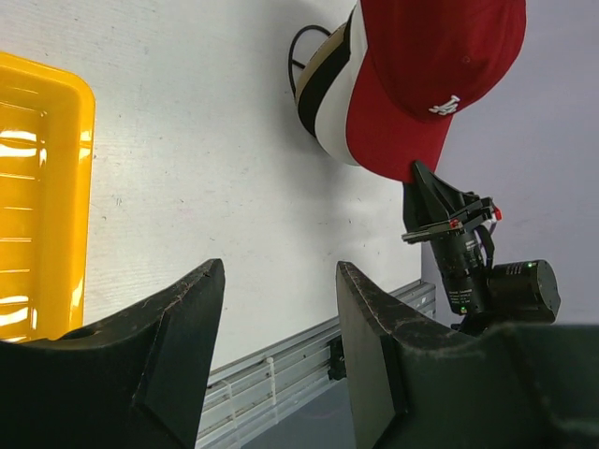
### Tool tip moves 20 inches along its heading. Still short of the tan hat at x=311, y=79 afterwards?
no

### is the gripper right of the white hat at x=332, y=116
no

### Please find the distance between the red hat at x=430, y=76 and the gripper's fingertips. I need it in inches. Digits only.
11.9

### Does the direction the gripper faces take it within 2 inches of the tan hat at x=311, y=79?
no

### Tell me how much farther the gripper must advance to line up with the white hat at x=332, y=116. I need it in inches. Digits only.
11.1

